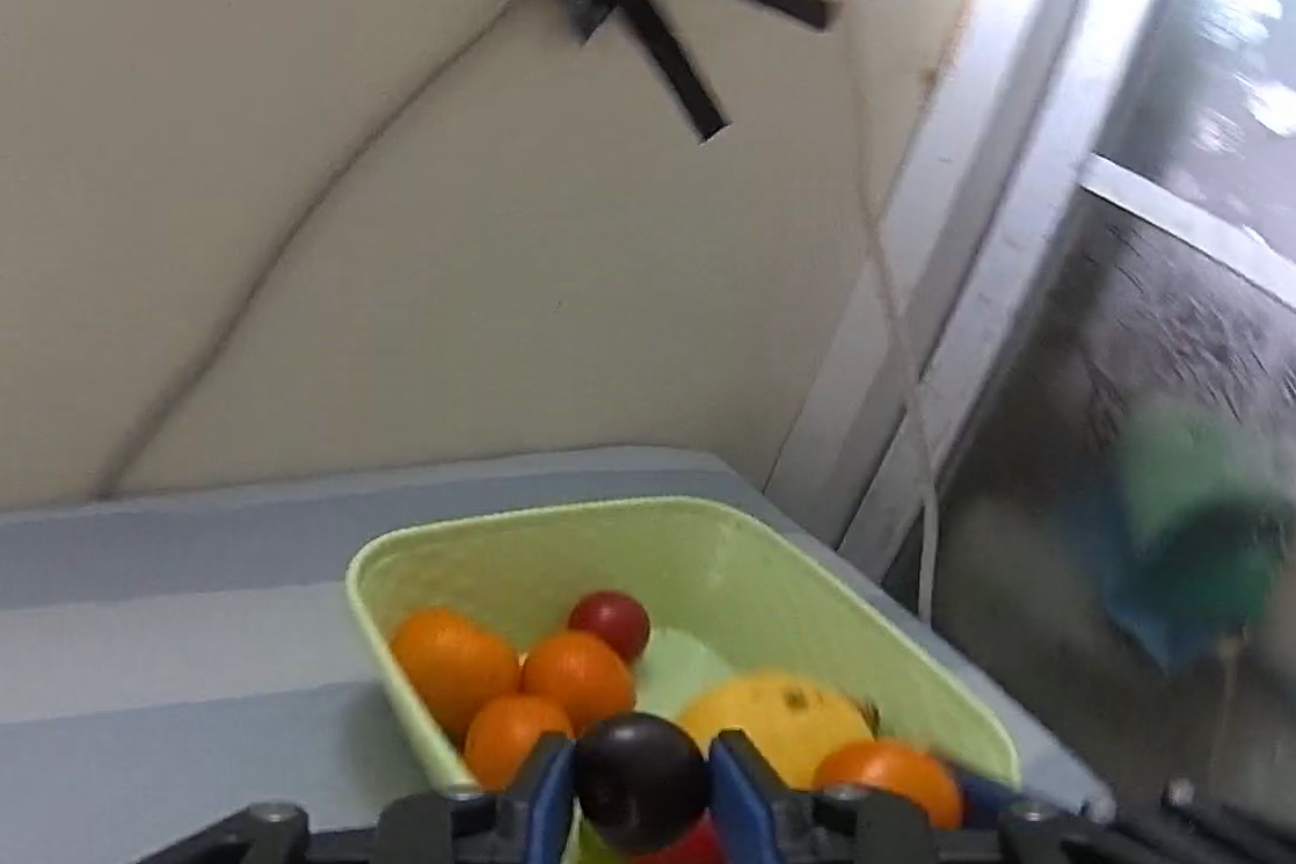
[request] Which one's nearer, the dark fruit located at x=642, y=777 or the small orange located at x=456, y=662?
[reply] The dark fruit.
[request] how far between the light green basket located at x=713, y=573 and the big yellow fruit located at x=796, y=719
I need it in millimetres. Roughly is fine. Don't use digits.
[reply] One hundred nineteen millimetres.
[request] Which one is deeper in the image, the light green basket or the big yellow fruit located at x=796, y=719?
[reply] The light green basket.
[request] I'd like to know the distance between the small orange located at x=456, y=662 and the dark fruit located at x=642, y=777. I need it in millimetres. Roughly is fine. Don't use digits.
[reply] One hundred twenty-two millimetres.
[request] need width of the dark fruit located at x=642, y=777
I need it in millimetres. Roughly is fine. Don't use digits.
[reply] Twenty-one millimetres.
[request] Guess how far the red fruit located at x=617, y=615 is from the lens. I need it in millimetres. Roughly is fine. Don't use digits.
[reply] Three hundred one millimetres.
